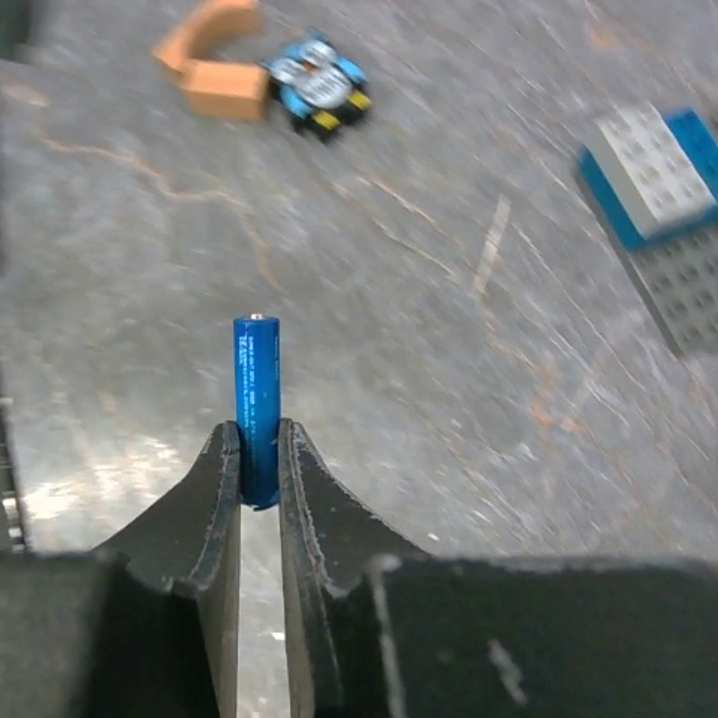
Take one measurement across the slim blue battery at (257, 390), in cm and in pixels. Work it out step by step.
Real span ≈ 4.2 cm
Endpoints: (257, 314), (257, 509)
Apparent span = 509 - 314 = 195 px
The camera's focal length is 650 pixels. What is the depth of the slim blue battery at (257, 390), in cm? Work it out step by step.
Distance = focal length * real span / apparent span = 650 * 4.2 / 195 = 14.0 cm
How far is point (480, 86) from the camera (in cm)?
41.9
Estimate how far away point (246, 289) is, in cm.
39.8
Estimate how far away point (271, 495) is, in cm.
13.7
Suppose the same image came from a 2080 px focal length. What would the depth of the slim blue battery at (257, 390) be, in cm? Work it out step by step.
Distance = focal length * real span / apparent span = 2080 * 4.2 / 195 = 44.8 cm
